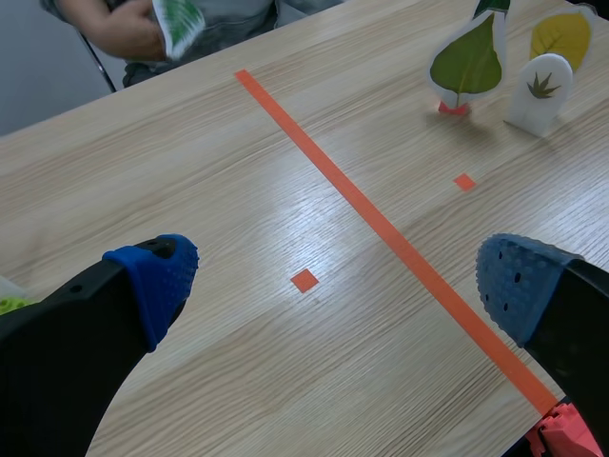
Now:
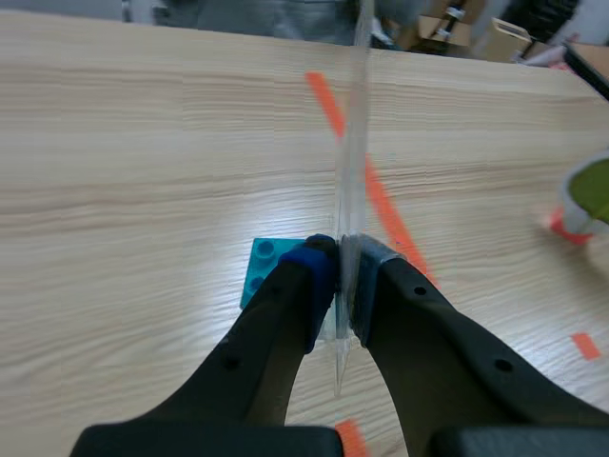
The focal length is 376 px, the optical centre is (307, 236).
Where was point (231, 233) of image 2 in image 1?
[217, 197]
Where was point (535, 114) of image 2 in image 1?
[425, 19]
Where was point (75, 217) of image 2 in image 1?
[134, 219]
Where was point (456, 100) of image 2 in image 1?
[354, 40]
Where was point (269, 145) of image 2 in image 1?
[225, 135]
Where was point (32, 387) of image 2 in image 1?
hidden
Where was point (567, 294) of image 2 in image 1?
[452, 153]
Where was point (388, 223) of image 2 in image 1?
[313, 154]
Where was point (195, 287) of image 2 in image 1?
[207, 231]
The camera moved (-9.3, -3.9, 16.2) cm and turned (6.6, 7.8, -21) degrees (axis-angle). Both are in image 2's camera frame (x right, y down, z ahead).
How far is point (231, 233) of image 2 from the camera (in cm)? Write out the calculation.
Match in image 1: (217, 197)
Lens distortion: small
With the camera's turn undone = (217, 197) rotated by (-6.6, -7.8, 21) degrees = (176, 199)
Shift in x = 176 - 231 = -55 px
Pixels from centre = 176 - 307 = -131 px
Depth = (focal length · move right - pixels from centre · move ahead) / shift = (376 · (-9.3) - (-131) · 16.2) / (-55) = (-3496.8 - (-2122.2)) / (-55) = -1374.6 / (-55) = 25.0 cm
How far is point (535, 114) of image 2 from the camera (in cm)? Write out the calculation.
Match in image 1: (425, 19)
Lens distortion: small
With the camera's turn undone = (425, 19) rotated by (-6.6, -7.8, 21) degrees = (423, 122)
Shift in x = 423 - 535 = -112 px
Pixels from centre = 423 - 307 = 116 px
Depth = (focal length · move right - pixels from centre · move ahead) / shift = (376 · (-9.3) - 116 · 16.2) / (-112) = (-3496.8 - 1879.2) / (-112) = -5376 / (-112) = 48.0 cm
